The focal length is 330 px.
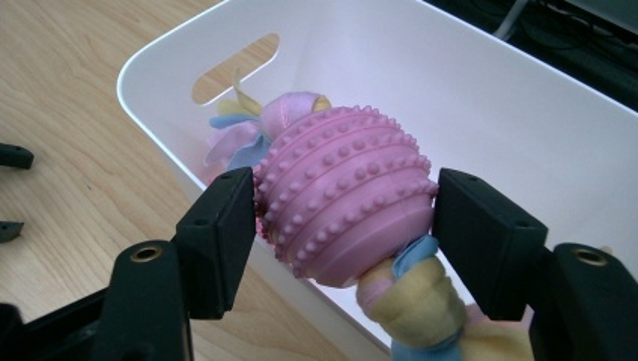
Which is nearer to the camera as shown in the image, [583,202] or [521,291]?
[521,291]

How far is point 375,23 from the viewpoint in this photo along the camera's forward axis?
0.24 m

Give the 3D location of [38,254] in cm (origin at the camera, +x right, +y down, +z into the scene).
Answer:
(-22.5, 6.0, 26.1)

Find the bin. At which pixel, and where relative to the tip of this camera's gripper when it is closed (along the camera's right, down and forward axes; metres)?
(467,83), offset (0.094, -0.073, 0.113)

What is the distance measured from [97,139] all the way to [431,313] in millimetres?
350

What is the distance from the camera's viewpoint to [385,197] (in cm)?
8.4

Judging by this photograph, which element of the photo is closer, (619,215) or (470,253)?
(470,253)

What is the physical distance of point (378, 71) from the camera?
26.9 centimetres

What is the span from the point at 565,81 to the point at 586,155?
0.161 feet

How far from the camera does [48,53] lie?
0.37 metres

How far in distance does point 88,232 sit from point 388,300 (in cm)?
28.6

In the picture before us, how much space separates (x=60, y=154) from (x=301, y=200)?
32.7cm

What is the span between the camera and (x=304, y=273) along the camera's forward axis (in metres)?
0.09

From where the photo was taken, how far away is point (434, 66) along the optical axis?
0.768 feet

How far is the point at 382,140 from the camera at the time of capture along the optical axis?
0.09 m

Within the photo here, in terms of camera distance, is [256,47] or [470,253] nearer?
[470,253]

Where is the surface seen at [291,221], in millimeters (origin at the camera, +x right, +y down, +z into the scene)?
(-7, 11, 87)

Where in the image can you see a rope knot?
(410, 297)

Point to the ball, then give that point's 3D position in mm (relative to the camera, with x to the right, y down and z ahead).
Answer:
(346, 203), at (7, 6, 84)

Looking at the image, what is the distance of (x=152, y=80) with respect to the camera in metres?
0.18
